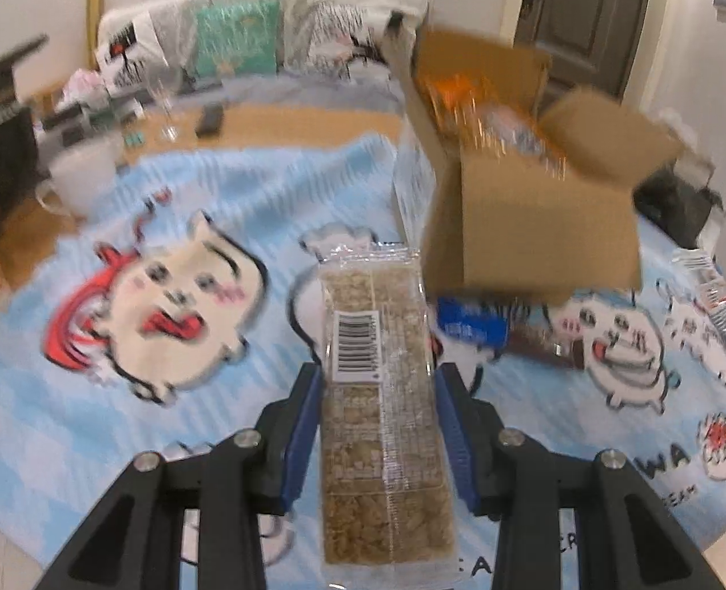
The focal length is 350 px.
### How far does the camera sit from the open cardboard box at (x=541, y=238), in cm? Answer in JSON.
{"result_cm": 16.8}

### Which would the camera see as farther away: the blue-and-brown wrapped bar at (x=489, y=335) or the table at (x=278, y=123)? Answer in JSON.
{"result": "table"}

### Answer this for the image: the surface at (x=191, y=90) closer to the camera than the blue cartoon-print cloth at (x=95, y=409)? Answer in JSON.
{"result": false}

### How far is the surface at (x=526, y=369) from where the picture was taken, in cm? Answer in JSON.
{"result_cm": 21.6}

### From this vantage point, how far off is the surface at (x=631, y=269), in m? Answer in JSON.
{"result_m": 0.173}

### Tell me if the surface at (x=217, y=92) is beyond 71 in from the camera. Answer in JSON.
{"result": false}

